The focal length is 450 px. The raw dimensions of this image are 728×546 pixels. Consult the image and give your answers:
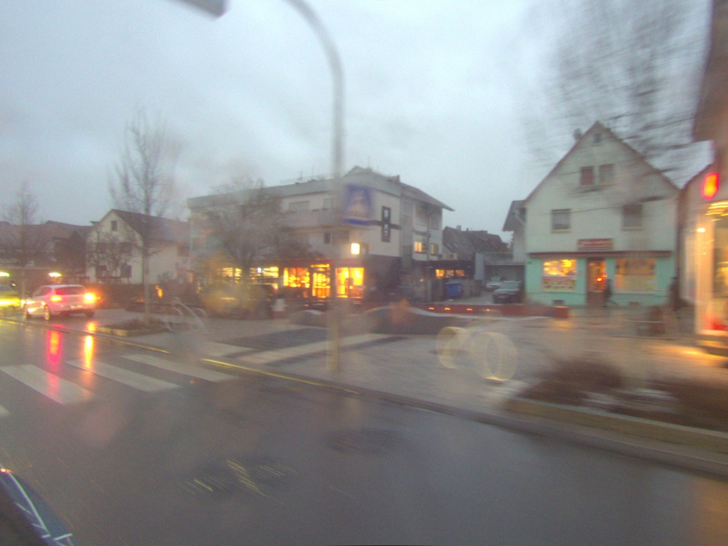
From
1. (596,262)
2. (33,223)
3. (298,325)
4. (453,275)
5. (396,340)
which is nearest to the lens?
(396,340)

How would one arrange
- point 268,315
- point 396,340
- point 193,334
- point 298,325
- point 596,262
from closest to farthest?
point 396,340, point 193,334, point 298,325, point 268,315, point 596,262

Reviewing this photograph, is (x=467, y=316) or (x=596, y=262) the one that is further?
(x=596, y=262)

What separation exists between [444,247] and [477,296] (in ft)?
60.7

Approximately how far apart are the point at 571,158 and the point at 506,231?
145ft

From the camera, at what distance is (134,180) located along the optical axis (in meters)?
14.7

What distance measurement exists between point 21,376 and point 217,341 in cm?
455

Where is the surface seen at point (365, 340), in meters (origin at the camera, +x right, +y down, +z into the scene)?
(0.05, 1.62, 11.23)

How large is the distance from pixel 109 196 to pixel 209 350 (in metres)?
6.94

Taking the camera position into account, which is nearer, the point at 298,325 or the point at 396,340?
the point at 396,340

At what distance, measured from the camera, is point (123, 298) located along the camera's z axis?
2798cm

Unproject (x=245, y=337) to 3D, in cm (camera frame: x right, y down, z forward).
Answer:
(-323, 173, 1266)

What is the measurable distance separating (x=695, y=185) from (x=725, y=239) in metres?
19.3

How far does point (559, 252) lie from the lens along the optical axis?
2779cm

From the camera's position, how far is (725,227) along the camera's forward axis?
8881 millimetres

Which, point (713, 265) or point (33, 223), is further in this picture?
point (33, 223)

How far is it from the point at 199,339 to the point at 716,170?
88.5 feet

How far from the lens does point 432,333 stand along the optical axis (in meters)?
11.8

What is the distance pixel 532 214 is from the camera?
2874 centimetres

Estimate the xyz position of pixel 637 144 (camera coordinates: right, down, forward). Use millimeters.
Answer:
(3234, -1466, 5195)

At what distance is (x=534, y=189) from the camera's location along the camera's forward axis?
93.4 feet

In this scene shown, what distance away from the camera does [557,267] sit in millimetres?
28054

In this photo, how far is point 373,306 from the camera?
2556 cm
